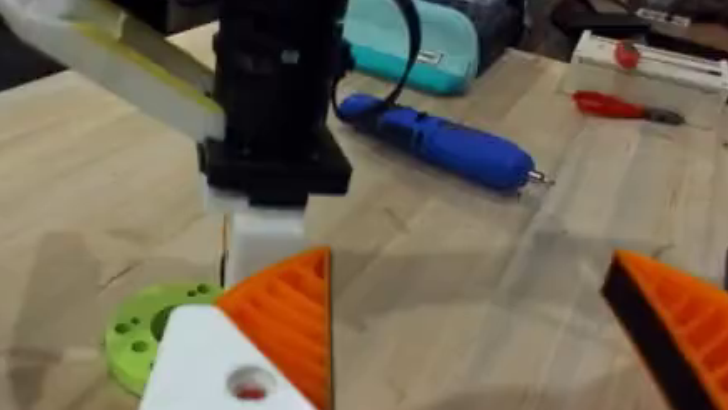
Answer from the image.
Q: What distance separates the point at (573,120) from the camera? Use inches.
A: ~29.6 inches
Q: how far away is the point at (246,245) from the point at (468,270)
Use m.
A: ~0.231 meters
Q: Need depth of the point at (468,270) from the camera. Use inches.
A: ~18.6 inches
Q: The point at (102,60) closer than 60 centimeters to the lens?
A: Yes
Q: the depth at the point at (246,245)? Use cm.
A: ~28.8 centimeters
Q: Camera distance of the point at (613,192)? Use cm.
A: ~61.1 centimeters
